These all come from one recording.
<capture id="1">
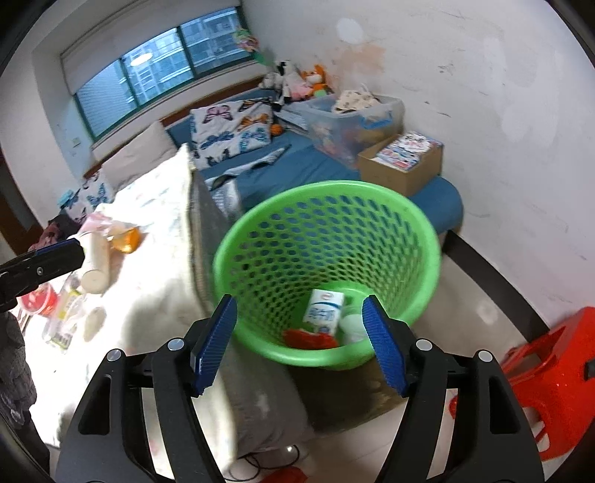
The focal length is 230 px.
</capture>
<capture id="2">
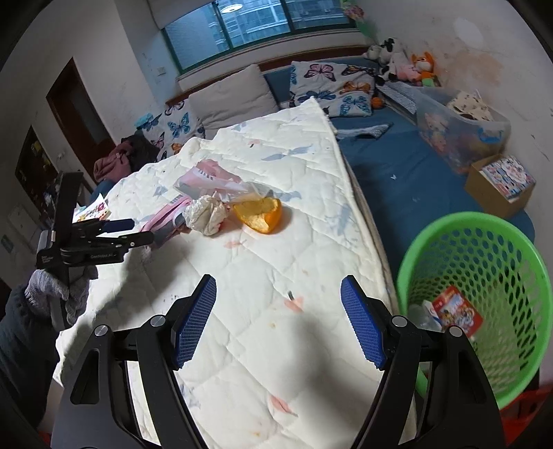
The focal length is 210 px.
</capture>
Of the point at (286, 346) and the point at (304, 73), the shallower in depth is the point at (286, 346).
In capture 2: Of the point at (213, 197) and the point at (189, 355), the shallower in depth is the point at (189, 355).
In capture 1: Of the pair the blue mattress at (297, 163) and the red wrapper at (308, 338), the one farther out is the blue mattress.
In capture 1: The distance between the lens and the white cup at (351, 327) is 39.0 cm.
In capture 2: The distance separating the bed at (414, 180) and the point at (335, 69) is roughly 101.5 cm.
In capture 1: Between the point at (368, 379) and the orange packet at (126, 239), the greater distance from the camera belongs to the point at (368, 379).
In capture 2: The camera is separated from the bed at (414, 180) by 64.3 cm.
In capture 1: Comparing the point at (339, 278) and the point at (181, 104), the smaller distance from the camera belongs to the point at (339, 278).
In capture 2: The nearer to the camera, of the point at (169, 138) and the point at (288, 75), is the point at (288, 75).
